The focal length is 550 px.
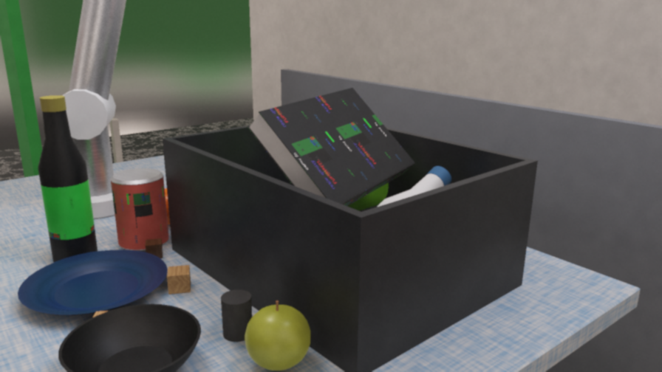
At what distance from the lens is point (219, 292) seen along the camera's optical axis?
69.9 centimetres

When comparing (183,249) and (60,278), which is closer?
(60,278)

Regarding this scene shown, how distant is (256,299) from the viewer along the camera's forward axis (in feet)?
2.16

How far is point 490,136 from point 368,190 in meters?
0.43

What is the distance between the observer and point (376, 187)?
723 mm

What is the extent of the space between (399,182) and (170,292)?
14.52 inches

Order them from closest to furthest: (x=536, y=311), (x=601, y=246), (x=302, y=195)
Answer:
(x=302, y=195), (x=536, y=311), (x=601, y=246)

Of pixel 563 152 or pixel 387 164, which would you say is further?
pixel 563 152

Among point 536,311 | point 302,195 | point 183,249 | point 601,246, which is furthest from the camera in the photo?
point 601,246

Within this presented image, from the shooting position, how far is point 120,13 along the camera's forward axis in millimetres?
882

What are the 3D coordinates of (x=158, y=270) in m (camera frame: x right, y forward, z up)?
(-0.227, 0.724, -0.111)

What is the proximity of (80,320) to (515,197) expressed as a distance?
20.80 inches

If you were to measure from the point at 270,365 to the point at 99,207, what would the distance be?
0.54 meters

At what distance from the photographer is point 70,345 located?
0.54m

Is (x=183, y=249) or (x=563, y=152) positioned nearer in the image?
(x=183, y=249)

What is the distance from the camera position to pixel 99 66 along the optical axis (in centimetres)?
88.6

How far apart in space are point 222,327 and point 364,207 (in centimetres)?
26.0

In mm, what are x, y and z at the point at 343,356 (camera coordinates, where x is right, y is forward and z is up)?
(13, 545, -169)

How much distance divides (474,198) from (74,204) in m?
0.53

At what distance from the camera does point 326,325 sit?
21.95 inches

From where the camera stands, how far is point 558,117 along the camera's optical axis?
2.972ft

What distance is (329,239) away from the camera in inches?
20.65

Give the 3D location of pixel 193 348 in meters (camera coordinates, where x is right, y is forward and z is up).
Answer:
(-0.131, 0.523, -0.154)
